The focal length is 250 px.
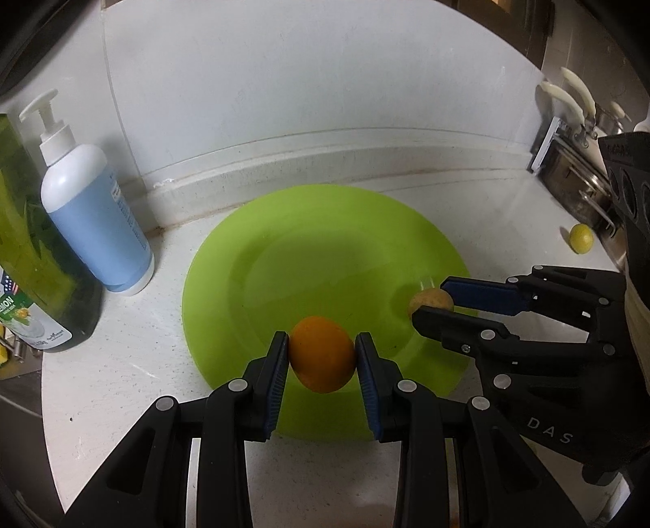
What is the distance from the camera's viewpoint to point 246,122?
0.20 m

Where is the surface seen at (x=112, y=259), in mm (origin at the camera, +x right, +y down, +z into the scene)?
(-159, -13, 140)

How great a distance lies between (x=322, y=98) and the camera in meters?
0.20

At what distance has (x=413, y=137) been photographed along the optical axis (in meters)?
0.27

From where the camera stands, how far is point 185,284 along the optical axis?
6.44 inches

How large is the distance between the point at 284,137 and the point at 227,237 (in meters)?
0.12

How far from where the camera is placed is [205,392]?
140 mm

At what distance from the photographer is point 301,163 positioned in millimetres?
241

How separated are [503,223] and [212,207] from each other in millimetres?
358

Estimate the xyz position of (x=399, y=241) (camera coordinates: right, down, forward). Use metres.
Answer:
(0.069, -0.031, 0.212)

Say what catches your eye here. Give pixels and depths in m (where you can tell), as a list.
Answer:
- speckled white countertop [122,366]: 0.141 m
- small yellow fruit [581,239]
- smooth orange [321,353]: 0.102 m

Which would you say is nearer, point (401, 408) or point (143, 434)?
point (143, 434)

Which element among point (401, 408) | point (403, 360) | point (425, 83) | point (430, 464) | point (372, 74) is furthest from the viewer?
point (425, 83)

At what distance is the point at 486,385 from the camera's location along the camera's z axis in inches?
2.77

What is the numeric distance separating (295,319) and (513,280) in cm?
14.4

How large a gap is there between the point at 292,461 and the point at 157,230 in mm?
249

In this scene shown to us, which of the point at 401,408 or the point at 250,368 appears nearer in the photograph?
the point at 401,408

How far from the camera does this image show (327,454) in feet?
0.40
